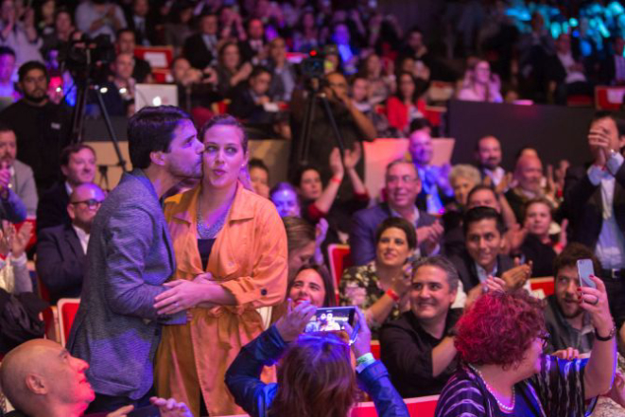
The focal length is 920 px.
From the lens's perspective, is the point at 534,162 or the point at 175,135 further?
the point at 534,162

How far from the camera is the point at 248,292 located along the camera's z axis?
2.79 metres

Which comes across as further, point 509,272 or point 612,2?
point 612,2

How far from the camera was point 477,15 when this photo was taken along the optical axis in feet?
38.0

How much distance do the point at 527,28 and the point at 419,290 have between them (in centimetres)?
864

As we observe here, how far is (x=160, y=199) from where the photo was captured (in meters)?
2.94

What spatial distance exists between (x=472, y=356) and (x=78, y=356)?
1117mm

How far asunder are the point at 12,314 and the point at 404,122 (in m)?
4.77

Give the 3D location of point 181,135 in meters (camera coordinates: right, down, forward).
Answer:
(-0.38, -0.21, 2.70)

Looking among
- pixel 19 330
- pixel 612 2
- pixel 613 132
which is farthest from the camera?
pixel 612 2

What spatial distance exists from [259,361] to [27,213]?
3.28 m

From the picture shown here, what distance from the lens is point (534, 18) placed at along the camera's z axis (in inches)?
427

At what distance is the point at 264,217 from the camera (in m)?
2.89

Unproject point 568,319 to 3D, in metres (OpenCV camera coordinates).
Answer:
(1.08, 0.46, 3.87)

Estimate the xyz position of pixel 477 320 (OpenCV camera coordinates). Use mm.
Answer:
(470, 319, 2637)

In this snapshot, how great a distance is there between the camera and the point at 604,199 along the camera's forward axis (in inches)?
182

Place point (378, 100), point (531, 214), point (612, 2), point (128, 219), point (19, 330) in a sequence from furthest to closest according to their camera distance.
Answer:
point (612, 2), point (378, 100), point (531, 214), point (19, 330), point (128, 219)

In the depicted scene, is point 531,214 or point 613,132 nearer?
point 613,132

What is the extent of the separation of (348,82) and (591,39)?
415 cm

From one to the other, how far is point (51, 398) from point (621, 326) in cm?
208

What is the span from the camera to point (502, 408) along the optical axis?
2635 millimetres

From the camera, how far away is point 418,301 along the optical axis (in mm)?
3609

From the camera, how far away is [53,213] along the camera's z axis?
4.89 m
